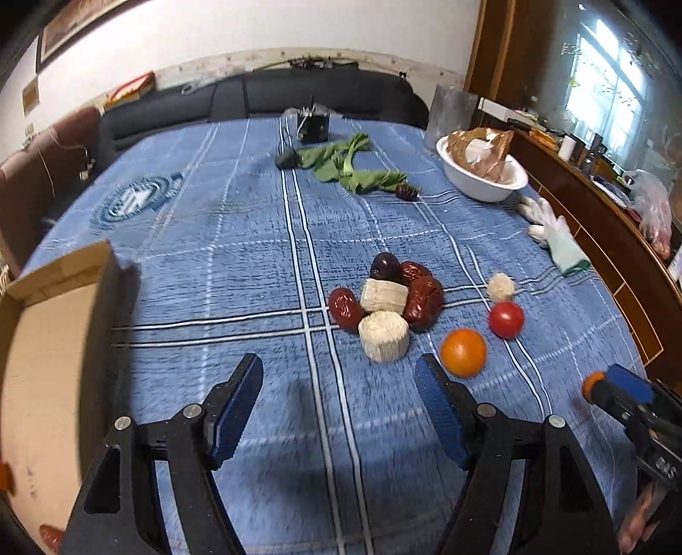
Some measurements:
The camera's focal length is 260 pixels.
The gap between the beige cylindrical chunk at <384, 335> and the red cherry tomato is 8.0 centimetres.
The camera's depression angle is 48 degrees.
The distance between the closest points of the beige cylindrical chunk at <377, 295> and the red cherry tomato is 7.4 centimetres.
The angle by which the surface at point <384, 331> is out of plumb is 74 degrees.
